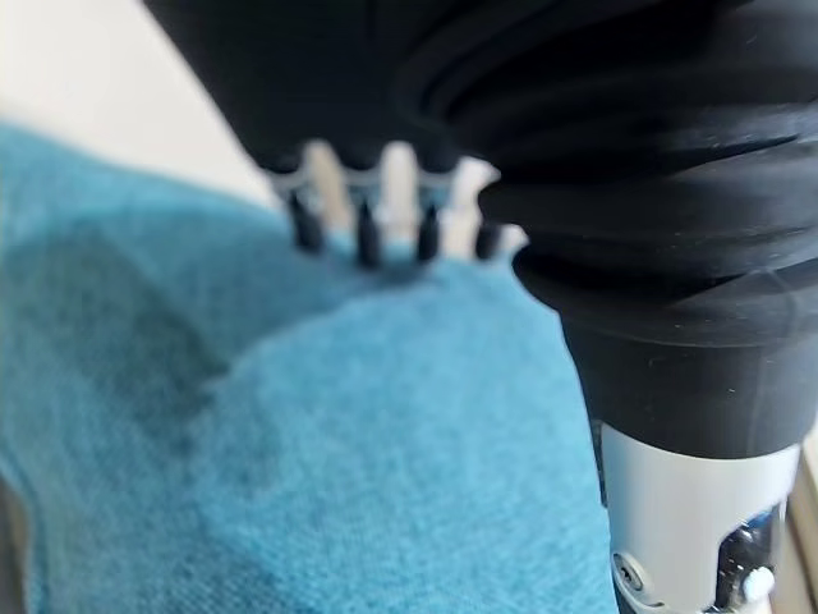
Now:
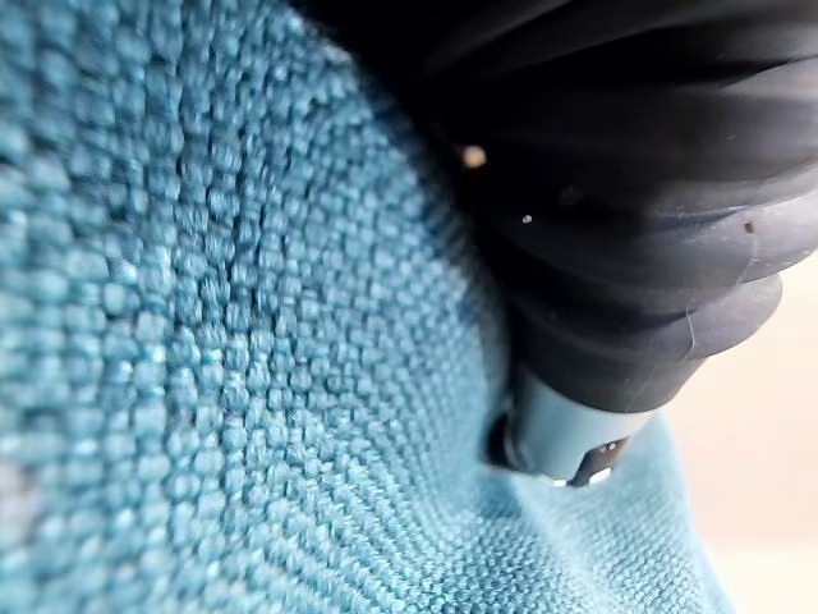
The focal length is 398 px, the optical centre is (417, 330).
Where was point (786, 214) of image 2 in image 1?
out of view
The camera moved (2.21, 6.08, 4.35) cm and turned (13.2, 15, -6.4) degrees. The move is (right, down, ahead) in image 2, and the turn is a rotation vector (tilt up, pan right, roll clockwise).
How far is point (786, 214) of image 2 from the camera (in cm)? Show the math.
In image 1: out of view, so can't triangulate
Depth by eye: about 6.3 cm
